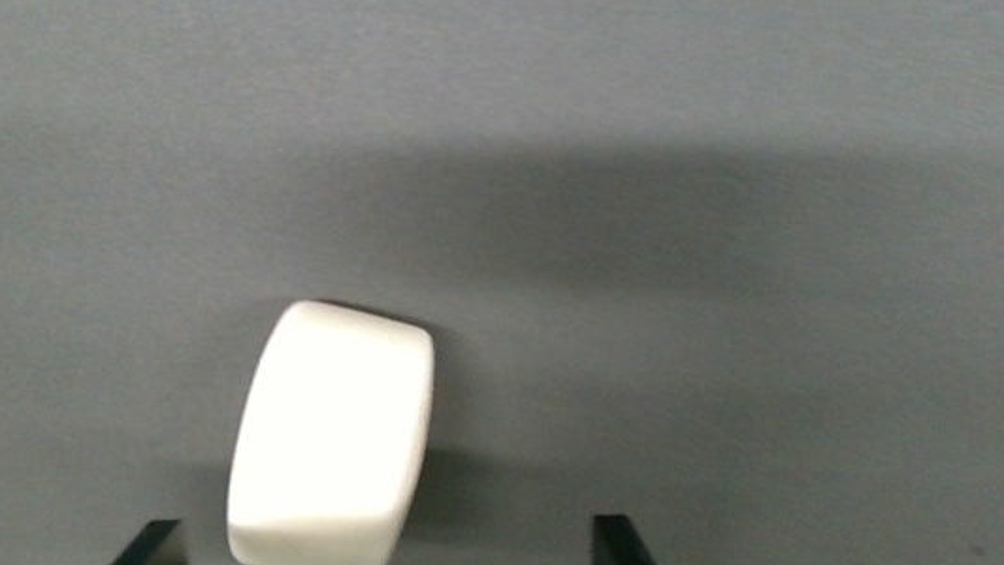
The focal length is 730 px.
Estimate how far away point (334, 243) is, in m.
0.164
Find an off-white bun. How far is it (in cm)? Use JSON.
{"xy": [332, 445], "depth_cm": 14.8}
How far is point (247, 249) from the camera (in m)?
0.166
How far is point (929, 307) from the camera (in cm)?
16.2
